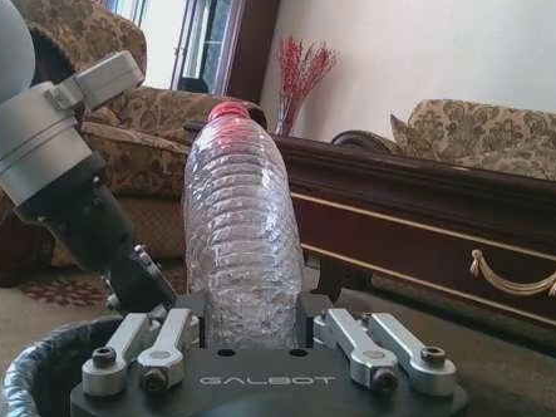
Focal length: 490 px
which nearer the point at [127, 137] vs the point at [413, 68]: the point at [127, 137]
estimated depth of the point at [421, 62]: 2.95m
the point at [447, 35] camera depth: 2.88m
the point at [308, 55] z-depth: 3.22m
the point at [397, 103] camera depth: 3.02m
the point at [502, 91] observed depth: 2.74m
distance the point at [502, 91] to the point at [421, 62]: 0.48m
